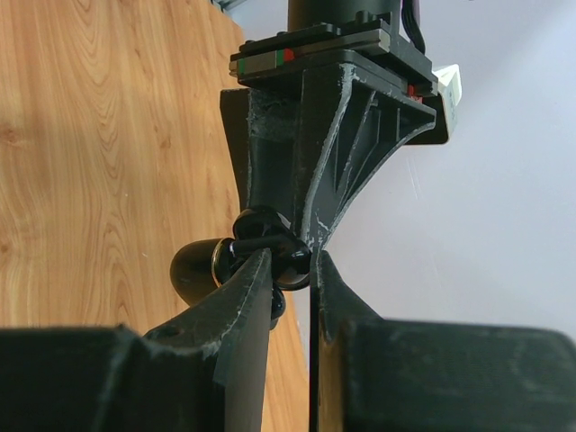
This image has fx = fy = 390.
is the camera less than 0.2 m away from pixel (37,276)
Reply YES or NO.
NO.
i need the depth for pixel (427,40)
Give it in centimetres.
From the lens, pixel (427,40) is about 56.9 cm away.
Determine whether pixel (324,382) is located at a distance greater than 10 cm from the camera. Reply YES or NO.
NO.
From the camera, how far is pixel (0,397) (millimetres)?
Pixel (0,397) is at a depth of 32 mm.
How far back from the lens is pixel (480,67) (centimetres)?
The estimated depth of pixel (480,67) from the camera is 53.3 cm.
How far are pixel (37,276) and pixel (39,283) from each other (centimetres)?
The distance of pixel (37,276) from pixel (39,283) is about 0.5 cm.
